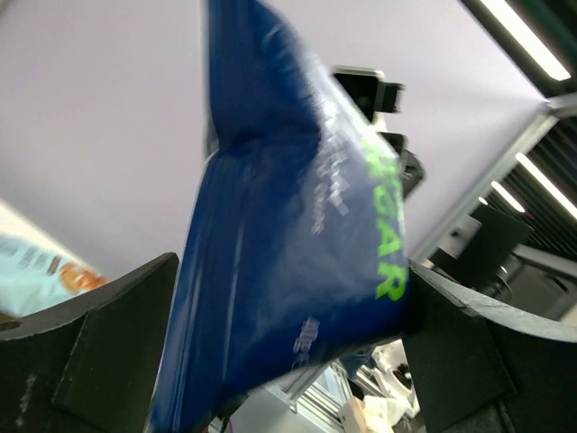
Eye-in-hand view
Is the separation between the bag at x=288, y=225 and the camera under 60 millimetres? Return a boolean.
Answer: false
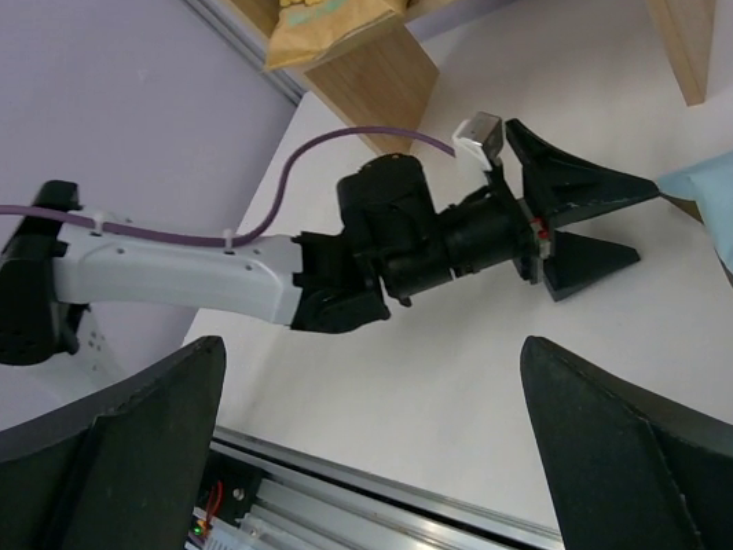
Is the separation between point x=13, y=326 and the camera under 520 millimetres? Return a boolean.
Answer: true
